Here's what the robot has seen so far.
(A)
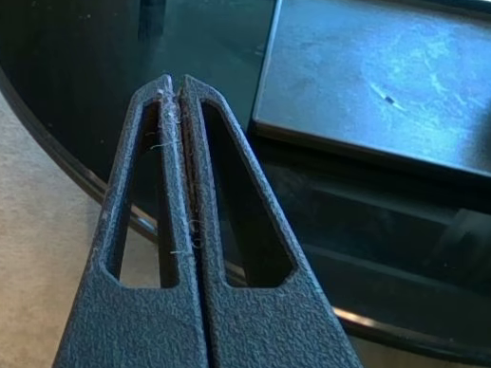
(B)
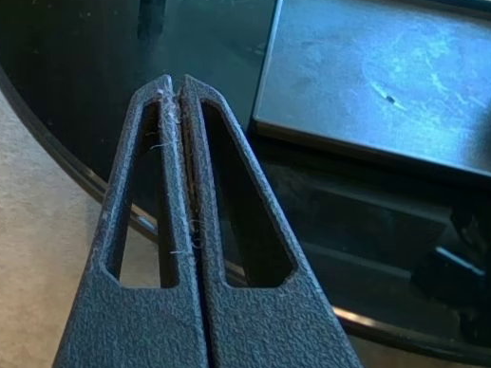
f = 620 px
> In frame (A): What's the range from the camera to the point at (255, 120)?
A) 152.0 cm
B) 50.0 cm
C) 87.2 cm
B
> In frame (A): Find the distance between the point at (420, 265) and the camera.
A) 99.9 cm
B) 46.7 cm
B
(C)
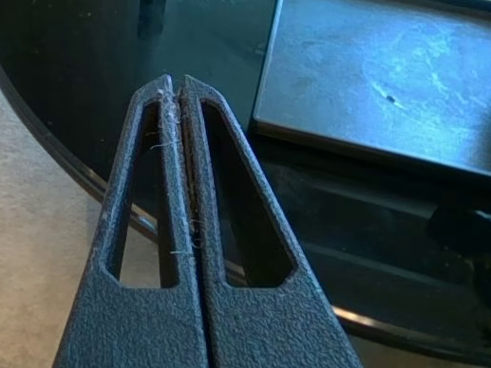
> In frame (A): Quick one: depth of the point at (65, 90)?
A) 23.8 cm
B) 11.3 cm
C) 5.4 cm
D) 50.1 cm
D
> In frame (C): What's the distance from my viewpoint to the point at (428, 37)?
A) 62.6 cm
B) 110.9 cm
A
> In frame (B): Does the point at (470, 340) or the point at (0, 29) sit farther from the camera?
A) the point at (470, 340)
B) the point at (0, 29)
B
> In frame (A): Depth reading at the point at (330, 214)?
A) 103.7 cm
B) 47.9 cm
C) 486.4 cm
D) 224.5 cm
B
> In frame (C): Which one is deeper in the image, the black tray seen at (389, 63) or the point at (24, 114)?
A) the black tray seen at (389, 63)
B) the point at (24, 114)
A
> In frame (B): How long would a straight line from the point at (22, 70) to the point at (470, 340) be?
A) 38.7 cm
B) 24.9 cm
A
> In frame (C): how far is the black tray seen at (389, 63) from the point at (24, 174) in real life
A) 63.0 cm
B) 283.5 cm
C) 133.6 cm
A
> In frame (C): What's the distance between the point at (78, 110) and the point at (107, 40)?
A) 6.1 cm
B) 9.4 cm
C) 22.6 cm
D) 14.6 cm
B
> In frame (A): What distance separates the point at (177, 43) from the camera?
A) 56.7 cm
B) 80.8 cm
A
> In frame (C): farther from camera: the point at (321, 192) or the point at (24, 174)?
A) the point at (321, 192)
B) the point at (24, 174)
B
